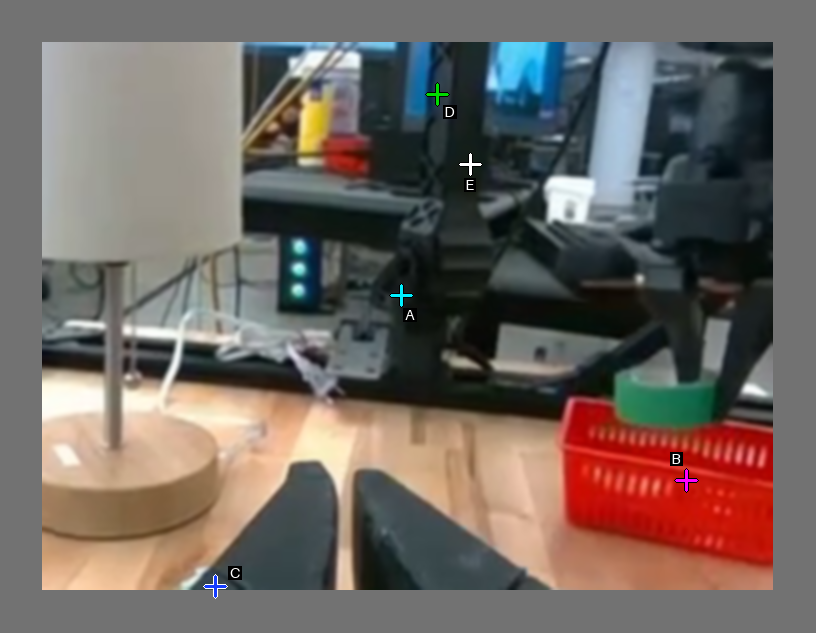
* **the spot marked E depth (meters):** 0.738
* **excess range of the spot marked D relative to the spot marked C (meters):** 0.676
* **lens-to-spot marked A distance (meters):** 0.799
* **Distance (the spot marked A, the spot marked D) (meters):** 0.183
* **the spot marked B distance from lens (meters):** 0.581
